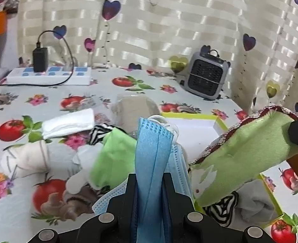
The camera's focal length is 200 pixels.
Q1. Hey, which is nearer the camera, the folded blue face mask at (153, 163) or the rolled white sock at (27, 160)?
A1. The folded blue face mask

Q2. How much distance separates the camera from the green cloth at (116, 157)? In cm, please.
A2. 27.4 centimetres

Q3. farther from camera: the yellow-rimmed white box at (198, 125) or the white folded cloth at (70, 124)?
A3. The yellow-rimmed white box

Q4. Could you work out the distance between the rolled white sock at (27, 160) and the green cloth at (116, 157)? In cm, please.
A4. 13.2 centimetres

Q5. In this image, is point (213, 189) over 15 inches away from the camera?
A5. No

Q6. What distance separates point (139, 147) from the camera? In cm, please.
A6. 11.3 centimetres

